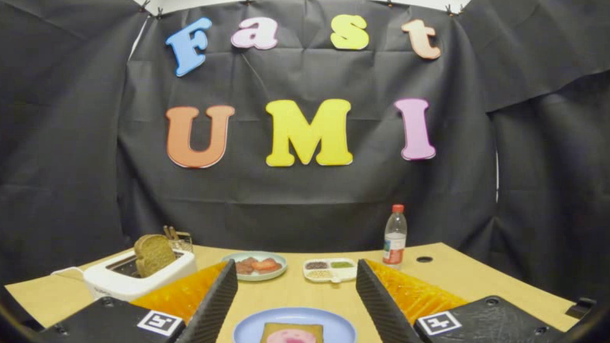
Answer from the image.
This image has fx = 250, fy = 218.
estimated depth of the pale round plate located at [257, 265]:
67.5 centimetres
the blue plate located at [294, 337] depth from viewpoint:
32.4 centimetres
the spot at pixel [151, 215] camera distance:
92.7 centimetres
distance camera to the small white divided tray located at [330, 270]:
65.5 centimetres
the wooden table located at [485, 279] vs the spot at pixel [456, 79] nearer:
the wooden table located at [485, 279]
